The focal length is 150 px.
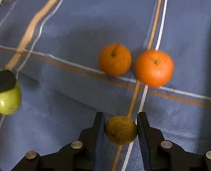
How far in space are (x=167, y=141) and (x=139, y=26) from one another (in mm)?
156

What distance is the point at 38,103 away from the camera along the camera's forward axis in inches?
7.31

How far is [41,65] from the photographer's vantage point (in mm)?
209

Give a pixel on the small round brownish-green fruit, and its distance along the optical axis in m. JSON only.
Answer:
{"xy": [121, 130], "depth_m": 0.111}

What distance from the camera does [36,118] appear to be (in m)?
0.18

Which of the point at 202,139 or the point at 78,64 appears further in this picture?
the point at 78,64

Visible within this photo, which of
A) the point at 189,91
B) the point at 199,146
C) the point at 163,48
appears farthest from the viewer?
the point at 163,48

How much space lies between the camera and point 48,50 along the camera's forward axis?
21.7 cm

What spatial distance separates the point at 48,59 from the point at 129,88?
0.421 ft

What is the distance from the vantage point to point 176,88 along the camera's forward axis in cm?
14.5

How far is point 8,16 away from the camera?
13.22 inches

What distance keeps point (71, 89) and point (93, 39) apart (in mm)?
75

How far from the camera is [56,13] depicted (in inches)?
9.84

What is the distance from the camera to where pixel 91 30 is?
20.7 centimetres

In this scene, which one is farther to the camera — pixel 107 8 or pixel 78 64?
pixel 107 8

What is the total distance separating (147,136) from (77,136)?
0.307ft

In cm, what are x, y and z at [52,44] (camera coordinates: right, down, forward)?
(-8.3, -6.2, 21.9)

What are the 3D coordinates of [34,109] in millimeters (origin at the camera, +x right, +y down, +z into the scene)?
(-95, 33, 184)
